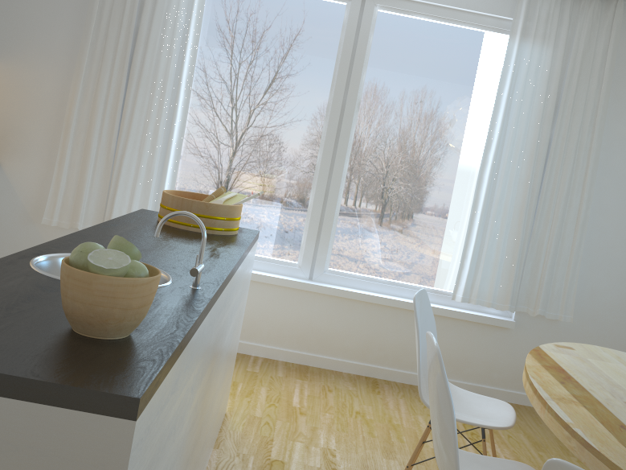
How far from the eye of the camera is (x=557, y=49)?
442 centimetres

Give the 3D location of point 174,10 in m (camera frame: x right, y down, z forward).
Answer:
(-0.87, -1.40, 4.40)

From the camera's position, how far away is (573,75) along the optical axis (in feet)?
14.6

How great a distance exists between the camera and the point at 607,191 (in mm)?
4590

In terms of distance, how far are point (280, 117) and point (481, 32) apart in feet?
4.69

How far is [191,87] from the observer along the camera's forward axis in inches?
178

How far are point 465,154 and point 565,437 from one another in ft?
8.87

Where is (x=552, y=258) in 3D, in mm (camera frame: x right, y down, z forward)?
(1534, 151, 4538)

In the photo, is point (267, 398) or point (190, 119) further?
point (190, 119)

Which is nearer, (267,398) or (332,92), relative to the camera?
(267,398)

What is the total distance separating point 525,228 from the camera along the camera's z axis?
14.8 feet

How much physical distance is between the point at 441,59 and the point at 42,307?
354cm

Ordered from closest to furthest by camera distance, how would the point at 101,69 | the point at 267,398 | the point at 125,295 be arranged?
1. the point at 125,295
2. the point at 267,398
3. the point at 101,69

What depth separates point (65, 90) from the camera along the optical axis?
4542 millimetres

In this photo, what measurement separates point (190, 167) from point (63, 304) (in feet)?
10.7

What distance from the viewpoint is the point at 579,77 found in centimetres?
444

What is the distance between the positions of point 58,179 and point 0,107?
0.60m

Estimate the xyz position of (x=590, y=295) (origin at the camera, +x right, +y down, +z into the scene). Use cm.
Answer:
(183, 40, 468)

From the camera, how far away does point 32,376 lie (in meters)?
1.24

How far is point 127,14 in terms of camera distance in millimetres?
4413

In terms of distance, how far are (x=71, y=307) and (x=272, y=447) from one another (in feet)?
7.06

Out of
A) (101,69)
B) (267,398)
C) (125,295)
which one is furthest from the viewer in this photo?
(101,69)
